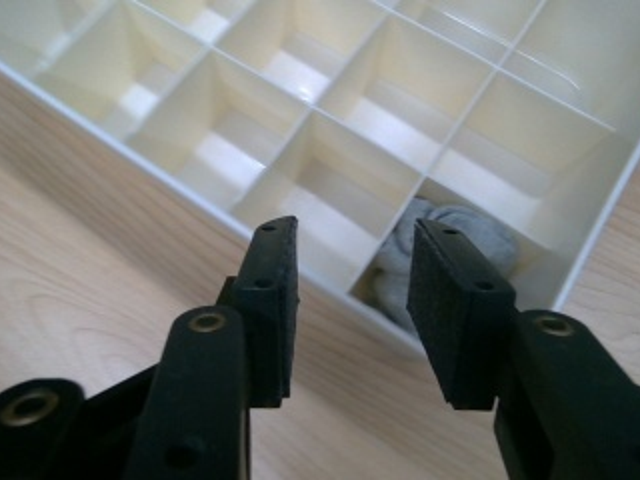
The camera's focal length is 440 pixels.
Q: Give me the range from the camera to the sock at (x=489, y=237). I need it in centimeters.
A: Estimated at 17.9 centimeters.
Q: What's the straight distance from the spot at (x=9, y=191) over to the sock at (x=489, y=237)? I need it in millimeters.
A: Around 246 millimeters, point to point.
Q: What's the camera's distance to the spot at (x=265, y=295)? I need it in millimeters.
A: Its depth is about 74 millimeters.
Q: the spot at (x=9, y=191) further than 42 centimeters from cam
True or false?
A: false
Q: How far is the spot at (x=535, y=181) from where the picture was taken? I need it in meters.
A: I'd estimate 0.229 meters.
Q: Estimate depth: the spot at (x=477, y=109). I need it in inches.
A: 8.7 inches.
